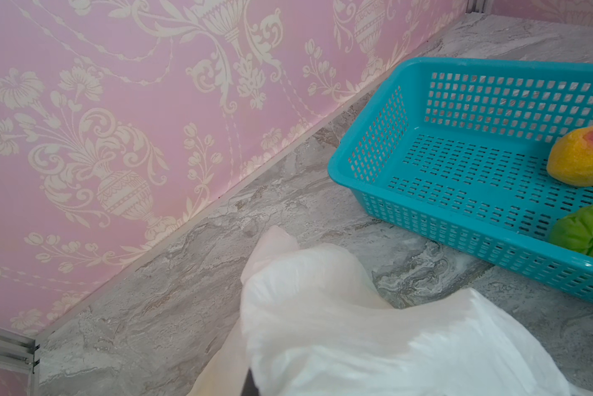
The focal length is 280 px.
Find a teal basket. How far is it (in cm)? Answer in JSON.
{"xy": [349, 166], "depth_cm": 41.7}
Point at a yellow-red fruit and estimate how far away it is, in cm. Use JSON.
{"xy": [589, 155], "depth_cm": 34.1}
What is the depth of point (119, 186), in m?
0.481
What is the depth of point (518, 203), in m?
0.386
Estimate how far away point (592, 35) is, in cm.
50.6
